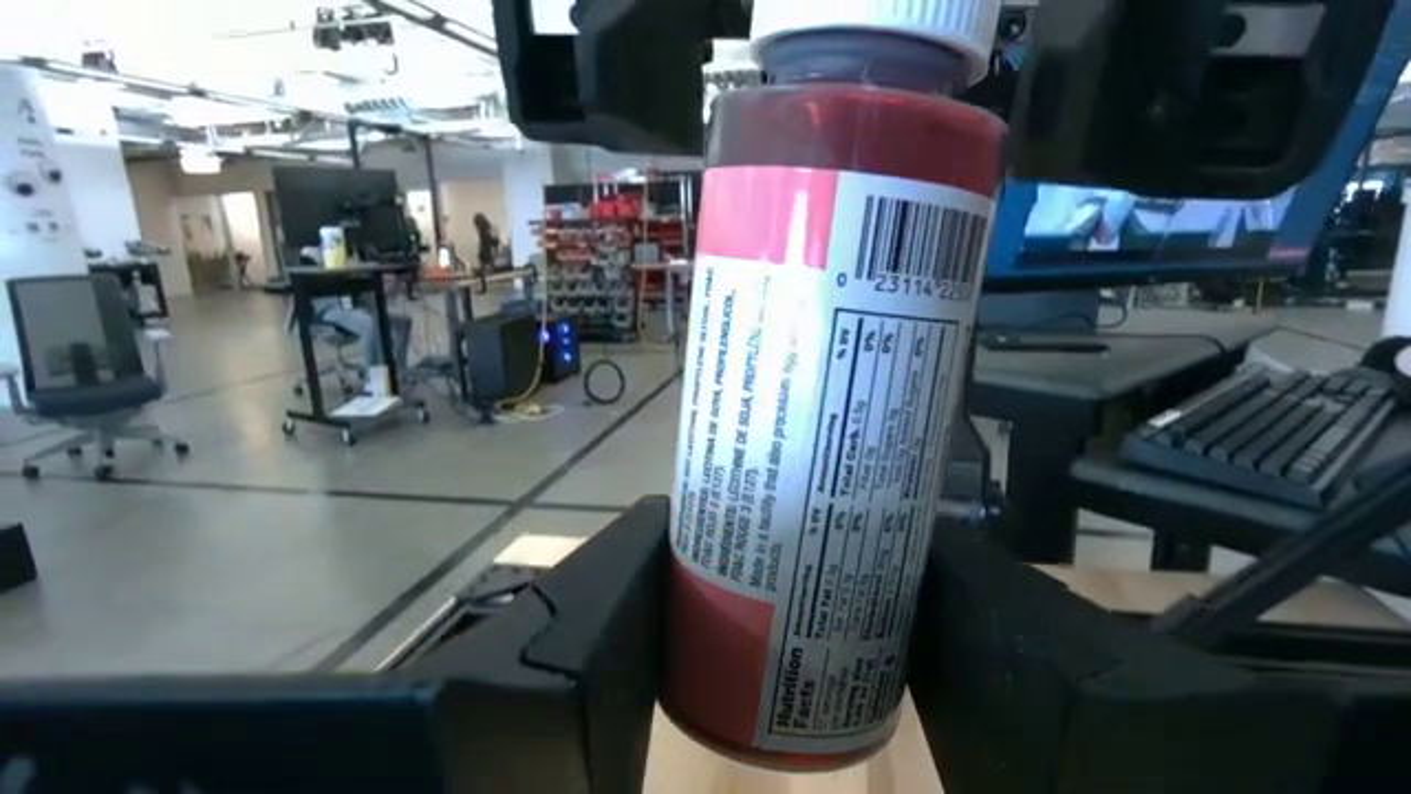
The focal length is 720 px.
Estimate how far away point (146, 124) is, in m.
5.211
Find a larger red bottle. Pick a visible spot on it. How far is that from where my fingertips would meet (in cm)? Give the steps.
Where the fingertips would meet: pixel (778, 528), depth ≈ 11.0 cm
Larger red bottle: pixel (854, 157), depth ≈ 7.0 cm
Forward = object depth - fingertip depth = 7.0 - 11.0 = -4.0 cm
Right of the fingertips ≈ 0.4 cm
Down from the fingertips ≈ -4.3 cm
Total distance = √(forward² + right² + down²) = √((-4.0)² + 0.4² + (-4.3)²) = 5.9 cm
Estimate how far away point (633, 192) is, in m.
6.002
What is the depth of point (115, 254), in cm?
511.2
